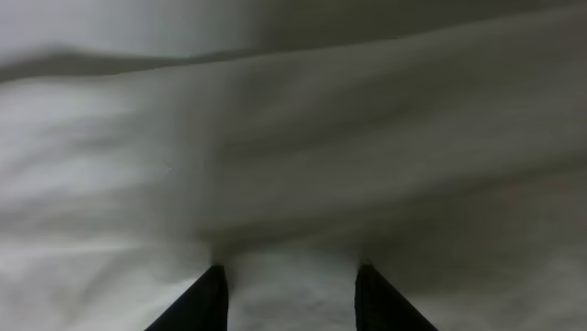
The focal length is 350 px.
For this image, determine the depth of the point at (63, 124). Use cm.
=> 9.1 cm
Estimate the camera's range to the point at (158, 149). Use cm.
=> 9.2 cm
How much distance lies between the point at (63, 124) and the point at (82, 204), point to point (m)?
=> 0.023 m
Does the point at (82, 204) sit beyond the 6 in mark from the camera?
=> no
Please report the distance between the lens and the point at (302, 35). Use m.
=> 0.082 m
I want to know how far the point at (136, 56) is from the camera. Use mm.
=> 84 mm
